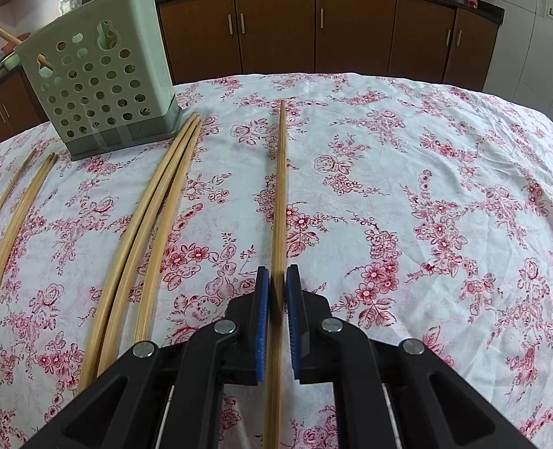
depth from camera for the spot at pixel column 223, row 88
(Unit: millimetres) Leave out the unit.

267

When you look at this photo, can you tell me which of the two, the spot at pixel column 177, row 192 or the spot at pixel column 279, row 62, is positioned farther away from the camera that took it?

spot at pixel column 279, row 62

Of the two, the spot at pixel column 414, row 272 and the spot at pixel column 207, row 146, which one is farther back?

spot at pixel column 207, row 146

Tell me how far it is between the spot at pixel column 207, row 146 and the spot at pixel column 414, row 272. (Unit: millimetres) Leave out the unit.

175

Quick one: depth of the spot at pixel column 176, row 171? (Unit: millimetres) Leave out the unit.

184

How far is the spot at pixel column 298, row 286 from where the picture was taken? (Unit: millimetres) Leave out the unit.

102

